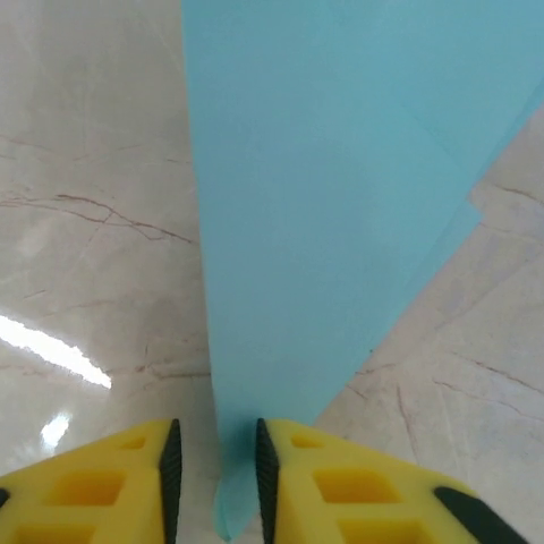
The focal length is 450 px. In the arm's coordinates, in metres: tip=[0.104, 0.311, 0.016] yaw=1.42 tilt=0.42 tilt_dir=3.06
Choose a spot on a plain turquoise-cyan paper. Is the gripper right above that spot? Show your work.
Plain turquoise-cyan paper: pixel (349, 119)
Where the gripper would land: (220, 425)
Gap right in the image: about 0.029 m
Gap up in the image: about 0.068 m
Image right, in the arm's axes = (cos(yaw), sin(yaw)) = (cos(1.42), sin(1.42)) = (0.150, 0.989)
Image up, in the arm's axes = (-sin(yaw), cos(yaw)) = (-0.989, 0.150)
Move = gap right * image right + gap up * image up = 0.029 * (0.150, 0.989) + 0.068 * (-0.989, 0.150) = (-0.063, 0.039) m
Goal = tip + move = (0.104, 0.311) + (-0.063, 0.039) = (0.041, 0.350) m
Length of the move = sqrt((-0.063)^2 + 0.039^2) = 0.074 m
Lined up (within 0.02 m)? 0.074 >= 0.02, so no
